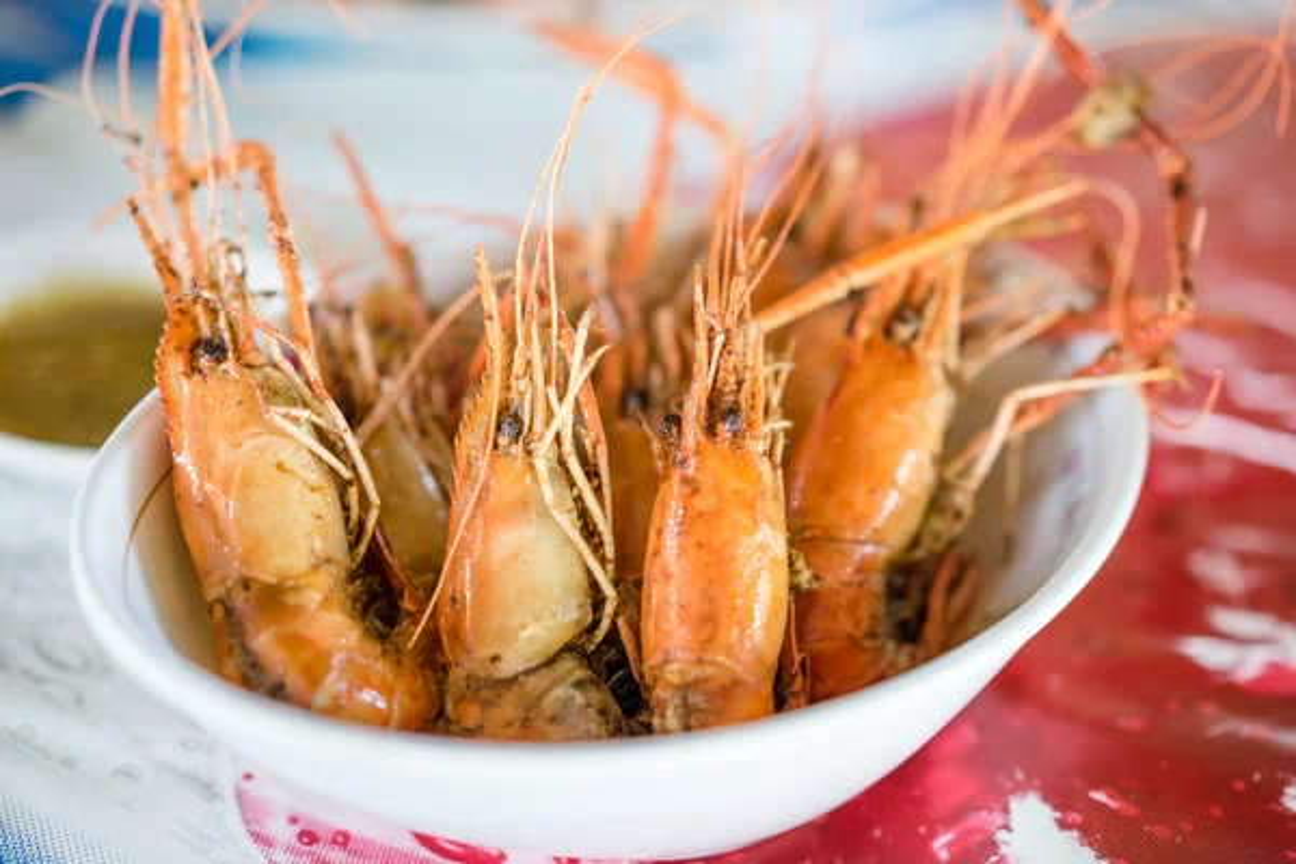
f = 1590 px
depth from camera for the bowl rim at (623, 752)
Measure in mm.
About 214 mm.
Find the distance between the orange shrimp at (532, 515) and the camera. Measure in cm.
About 26.8 cm.
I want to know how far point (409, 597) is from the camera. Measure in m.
About 0.280 m.
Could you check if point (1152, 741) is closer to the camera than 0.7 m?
Yes.
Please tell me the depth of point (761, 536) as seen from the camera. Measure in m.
About 0.264 m.
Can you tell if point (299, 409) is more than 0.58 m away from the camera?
No.
